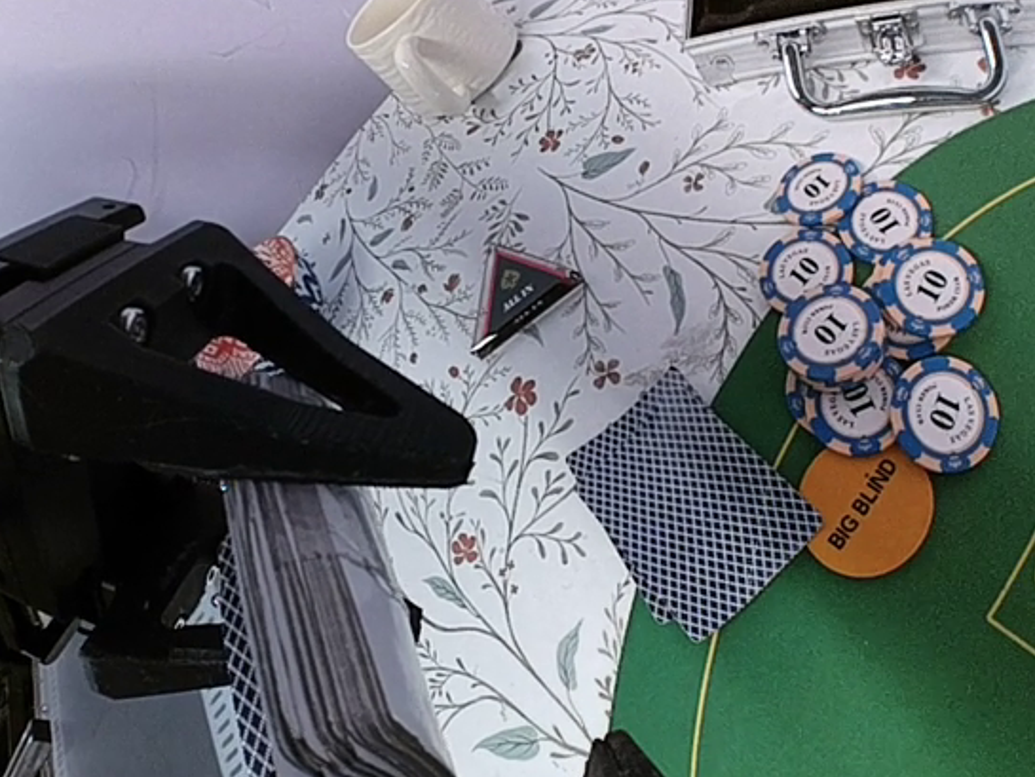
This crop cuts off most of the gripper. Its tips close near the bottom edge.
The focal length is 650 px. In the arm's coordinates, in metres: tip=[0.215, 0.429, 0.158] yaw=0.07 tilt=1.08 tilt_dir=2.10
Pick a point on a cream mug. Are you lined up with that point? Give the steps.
Cream mug: pixel (432, 37)
Spot straight below the gripper: (734, 726)
Gap right in the picture ~ -0.073 m
Gap up in the picture ~ 0.404 m
Picture right, in the arm's axes = (cos(yaw), sin(yaw)) = (cos(0.07), sin(0.07)) = (0.998, 0.070)
Picture up, in the arm's axes = (-sin(yaw), cos(yaw)) = (-0.070, 0.998)
Move = gap right * picture right + gap up * picture up = -0.073 * (0.998, 0.070) + 0.404 * (-0.070, 0.998) = (-0.101, 0.398) m
Target = tip + move = (0.215, 0.429) + (-0.101, 0.398) = (0.114, 0.827) m
Distance to move = sqrt((-0.101)**2 + 0.398**2) = 0.411 m
Lined up (within 0.02 m)? 0.411 >= 0.02, so no
